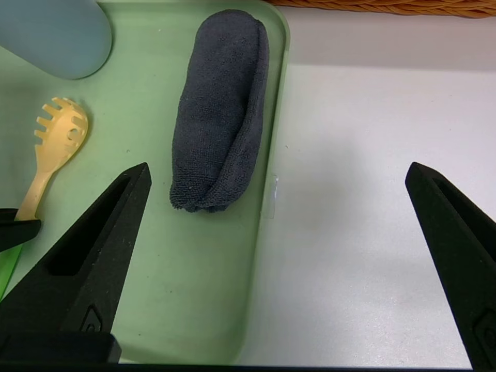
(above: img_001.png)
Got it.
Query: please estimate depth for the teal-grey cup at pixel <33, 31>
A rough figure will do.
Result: 21 centimetres
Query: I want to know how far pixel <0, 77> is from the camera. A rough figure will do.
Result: 30 centimetres
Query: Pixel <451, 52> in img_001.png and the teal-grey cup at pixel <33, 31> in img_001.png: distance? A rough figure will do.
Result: 28 centimetres
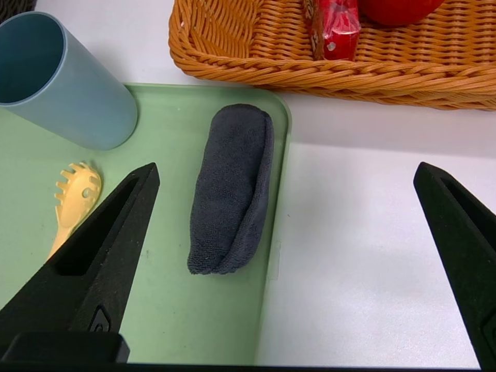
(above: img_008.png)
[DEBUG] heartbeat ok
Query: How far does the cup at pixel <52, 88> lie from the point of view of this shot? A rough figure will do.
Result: 22 centimetres
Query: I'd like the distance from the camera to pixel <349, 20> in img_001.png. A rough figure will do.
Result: 25 centimetres
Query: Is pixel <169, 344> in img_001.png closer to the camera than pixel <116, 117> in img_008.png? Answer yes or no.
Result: yes
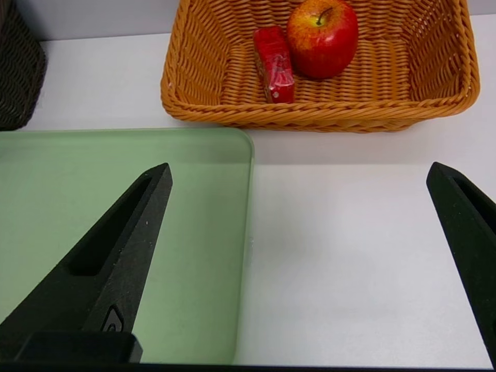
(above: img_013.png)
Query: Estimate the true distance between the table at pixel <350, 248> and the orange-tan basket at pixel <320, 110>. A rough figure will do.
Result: 14 centimetres
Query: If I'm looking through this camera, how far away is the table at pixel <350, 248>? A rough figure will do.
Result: 34 centimetres
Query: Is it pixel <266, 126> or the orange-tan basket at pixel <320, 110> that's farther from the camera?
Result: pixel <266, 126>
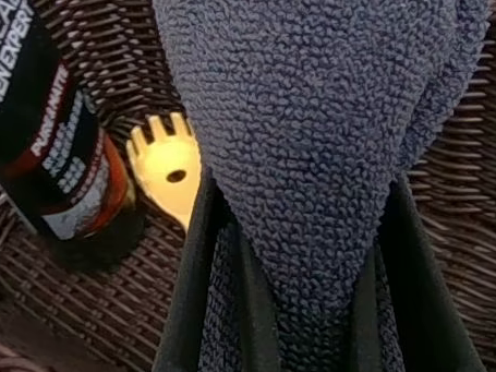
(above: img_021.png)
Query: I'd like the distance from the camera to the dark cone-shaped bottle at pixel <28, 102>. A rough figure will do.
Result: 27 centimetres
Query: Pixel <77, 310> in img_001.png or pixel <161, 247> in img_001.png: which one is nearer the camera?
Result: pixel <77, 310> in img_001.png
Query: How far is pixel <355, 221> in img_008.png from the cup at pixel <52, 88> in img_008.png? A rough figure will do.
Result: 23 centimetres
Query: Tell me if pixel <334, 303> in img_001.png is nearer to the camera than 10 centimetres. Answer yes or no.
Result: no
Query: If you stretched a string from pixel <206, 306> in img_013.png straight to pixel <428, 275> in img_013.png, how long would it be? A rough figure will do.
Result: 22 centimetres
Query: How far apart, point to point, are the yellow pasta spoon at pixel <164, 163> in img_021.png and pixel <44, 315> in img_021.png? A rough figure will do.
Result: 10 centimetres
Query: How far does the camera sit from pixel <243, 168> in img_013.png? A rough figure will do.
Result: 39 centimetres
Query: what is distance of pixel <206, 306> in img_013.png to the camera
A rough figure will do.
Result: 34 centimetres
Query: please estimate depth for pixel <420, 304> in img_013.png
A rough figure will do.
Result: 31 centimetres
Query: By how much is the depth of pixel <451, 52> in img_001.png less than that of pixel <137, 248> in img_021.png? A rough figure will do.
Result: 10 centimetres
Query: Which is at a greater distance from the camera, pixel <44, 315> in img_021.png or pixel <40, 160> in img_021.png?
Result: pixel <44, 315> in img_021.png
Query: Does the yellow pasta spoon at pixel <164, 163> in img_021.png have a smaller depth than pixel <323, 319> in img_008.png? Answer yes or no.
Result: no
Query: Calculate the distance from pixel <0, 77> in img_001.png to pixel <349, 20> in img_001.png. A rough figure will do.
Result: 30 centimetres
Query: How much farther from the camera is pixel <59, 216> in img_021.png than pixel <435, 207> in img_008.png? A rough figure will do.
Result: 19 centimetres
